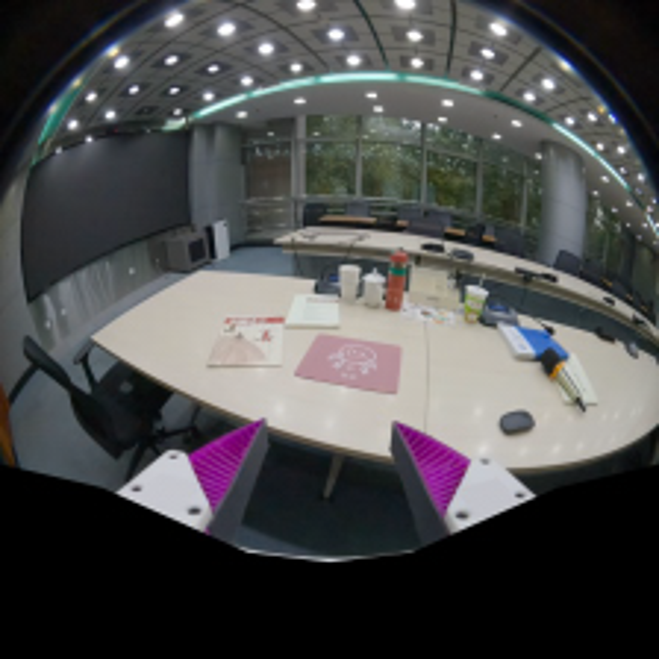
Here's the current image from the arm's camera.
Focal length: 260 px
**Depth check: which is nearer the camera, the light table near (295, 398) or the white box near (316, 307)?**
Looks like the light table.

**Depth check: which is nearer the camera, the red bottle near (398, 283) or the pink mouse mat near (348, 363)?**
Looks like the pink mouse mat.

**Depth check: which is nearer the camera, the spot at (257, 251) or the spot at (483, 225)?**
Looks like the spot at (483, 225).

**Depth check: which is nearer the camera, the spot at (248, 351) or the dark mouse near (516, 422)?**
Looks like the dark mouse near (516, 422).

**Depth check: which is nearer the camera, the spot at (389, 151) or the spot at (298, 516)?**
Looks like the spot at (298, 516).

**Please estimate how far the pink mouse mat near (348, 363) lies from the white box near (316, 307). Roughly is fine.**
Best guess: 34 centimetres.

